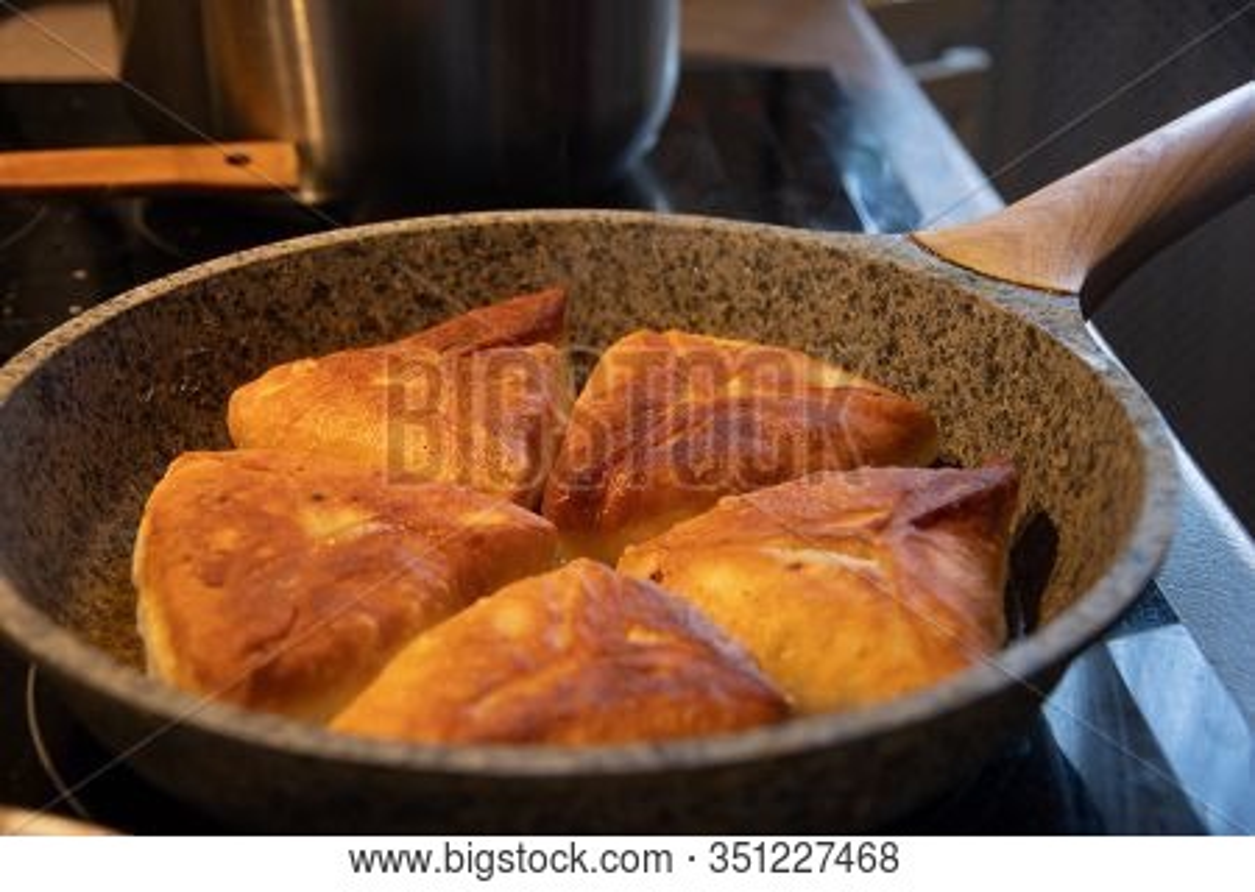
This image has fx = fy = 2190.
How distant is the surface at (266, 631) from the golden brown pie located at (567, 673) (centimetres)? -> 7.7
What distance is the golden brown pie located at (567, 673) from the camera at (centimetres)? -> 48.7
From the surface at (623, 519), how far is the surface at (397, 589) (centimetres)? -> 8.0
